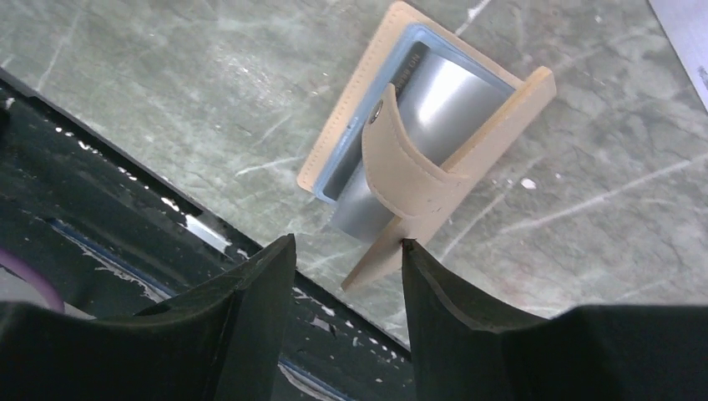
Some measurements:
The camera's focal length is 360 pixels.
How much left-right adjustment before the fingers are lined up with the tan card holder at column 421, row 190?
2.7 cm to the right

